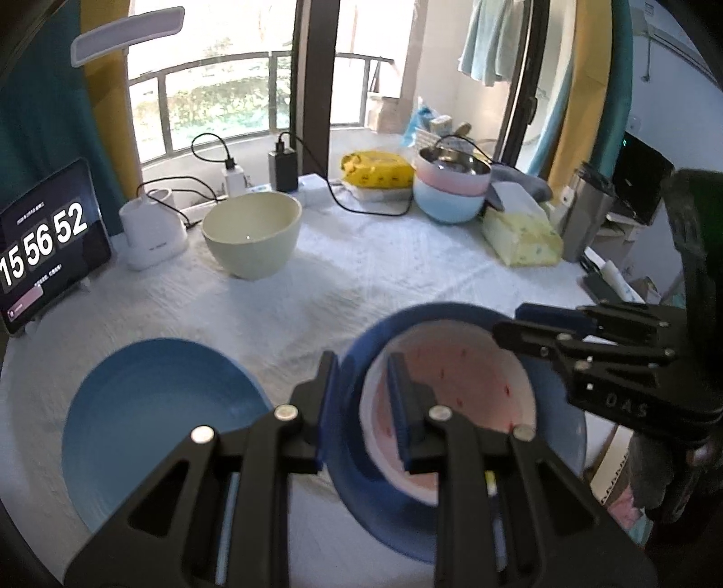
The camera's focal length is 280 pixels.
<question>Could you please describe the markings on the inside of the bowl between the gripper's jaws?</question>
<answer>The pink inside of the bowl has small red marks scattered over it.</answer>
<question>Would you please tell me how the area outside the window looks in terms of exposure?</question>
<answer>Very bright and overexposed.</answer>
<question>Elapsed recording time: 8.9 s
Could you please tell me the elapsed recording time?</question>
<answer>8.9 seconds</answer>
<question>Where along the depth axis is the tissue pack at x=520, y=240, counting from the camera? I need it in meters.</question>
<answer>0.330 m</answer>
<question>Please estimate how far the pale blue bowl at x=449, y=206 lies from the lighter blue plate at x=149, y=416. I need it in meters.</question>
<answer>0.442 m</answer>
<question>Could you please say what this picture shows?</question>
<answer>It shows a black gripper over a white-covered table with bowls, blue plates, a screen showing the time and some chargers, in front of a window.</answer>
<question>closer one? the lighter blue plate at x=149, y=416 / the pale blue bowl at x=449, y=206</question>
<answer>the lighter blue plate</answer>
